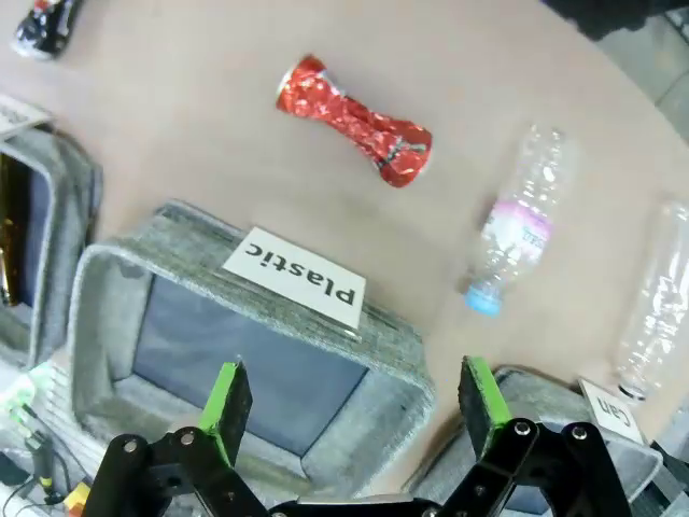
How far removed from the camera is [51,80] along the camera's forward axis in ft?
0.968

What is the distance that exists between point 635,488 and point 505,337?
0.306 meters

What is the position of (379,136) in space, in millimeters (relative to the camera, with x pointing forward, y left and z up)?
(272, -25, 94)

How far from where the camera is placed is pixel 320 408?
37.7 cm

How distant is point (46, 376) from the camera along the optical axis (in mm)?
536

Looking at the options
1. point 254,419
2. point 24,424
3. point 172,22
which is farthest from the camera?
point 24,424

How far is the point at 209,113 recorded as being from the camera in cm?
31.1

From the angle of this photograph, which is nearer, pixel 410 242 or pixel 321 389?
pixel 410 242

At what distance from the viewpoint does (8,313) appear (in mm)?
347

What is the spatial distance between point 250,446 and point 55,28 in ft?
1.591

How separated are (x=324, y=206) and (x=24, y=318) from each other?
1.256ft

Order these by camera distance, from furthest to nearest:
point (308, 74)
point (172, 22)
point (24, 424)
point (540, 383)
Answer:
point (24, 424) → point (540, 383) → point (172, 22) → point (308, 74)

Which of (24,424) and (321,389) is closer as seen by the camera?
(321,389)

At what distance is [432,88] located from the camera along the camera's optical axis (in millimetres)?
305

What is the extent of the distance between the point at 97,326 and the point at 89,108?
214 millimetres

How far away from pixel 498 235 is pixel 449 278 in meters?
0.069

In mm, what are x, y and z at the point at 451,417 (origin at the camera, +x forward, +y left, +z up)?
(388, -114, -163)

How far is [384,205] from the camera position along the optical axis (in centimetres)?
33.2

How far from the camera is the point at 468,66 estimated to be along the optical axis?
11.75 inches

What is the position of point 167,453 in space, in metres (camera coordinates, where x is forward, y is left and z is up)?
(0.090, 0.048, -0.051)

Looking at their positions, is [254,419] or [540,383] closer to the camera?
[540,383]

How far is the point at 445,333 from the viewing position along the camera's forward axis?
1.189 ft

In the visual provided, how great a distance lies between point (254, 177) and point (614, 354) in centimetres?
43.3
